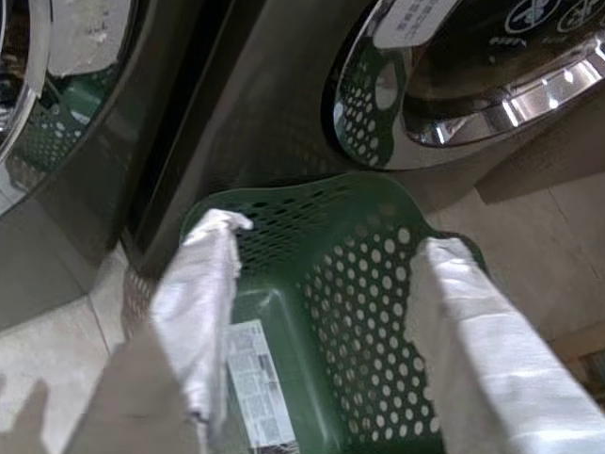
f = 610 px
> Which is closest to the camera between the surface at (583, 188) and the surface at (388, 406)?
The surface at (388, 406) is in front.
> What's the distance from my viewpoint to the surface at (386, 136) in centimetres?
Maybe 63.3 centimeters.
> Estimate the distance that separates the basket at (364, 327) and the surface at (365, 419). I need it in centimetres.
It's about 12.7 centimeters.
